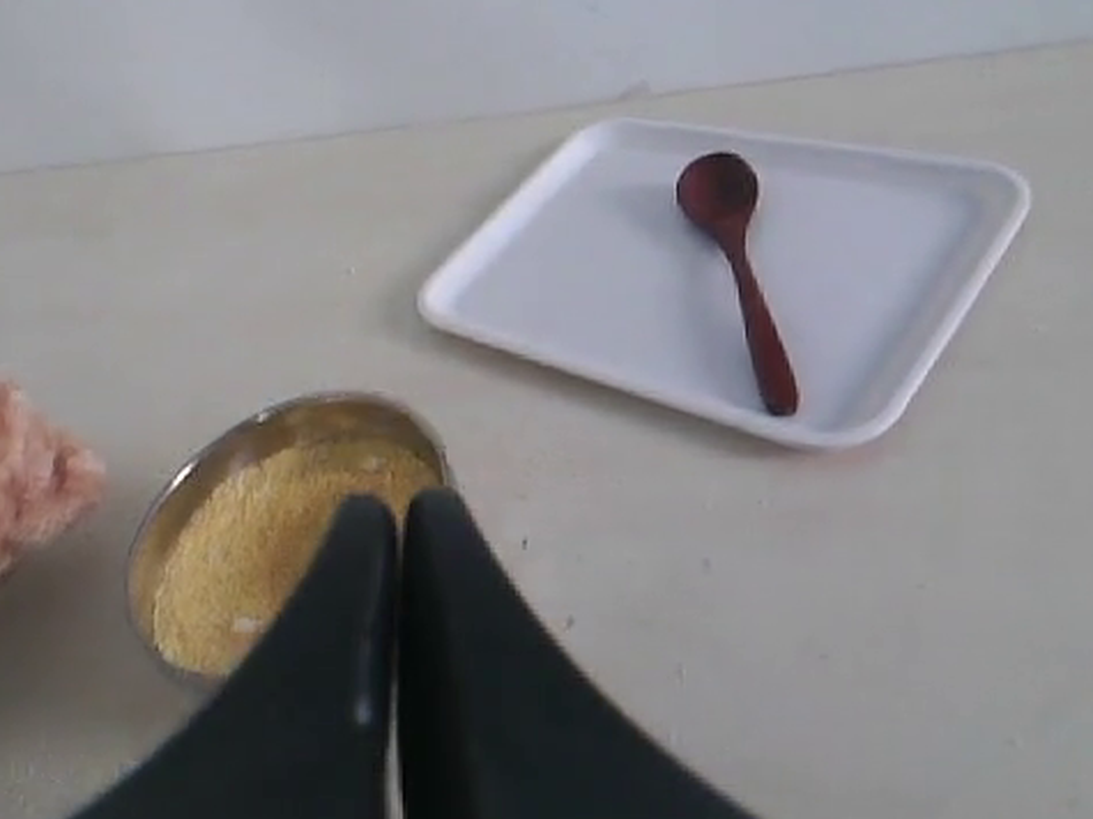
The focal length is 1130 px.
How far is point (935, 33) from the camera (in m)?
0.646
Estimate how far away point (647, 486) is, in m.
0.486
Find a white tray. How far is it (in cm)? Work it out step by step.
Pixel: (585, 274)
Edges: (461, 247), (965, 314)
Span in pixels = √((965 − 461)² + (314 − 247)²) = 508 px
Physical span ≈ 26.2 cm
Distance = focal length × physical span / span in pixels = 1130 × 26.2 / 508 = 58.3 cm
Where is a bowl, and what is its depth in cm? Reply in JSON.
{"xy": [320, 417], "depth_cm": 50.1}
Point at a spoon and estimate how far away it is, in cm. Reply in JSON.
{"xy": [719, 182], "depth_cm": 60.6}
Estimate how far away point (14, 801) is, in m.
0.471
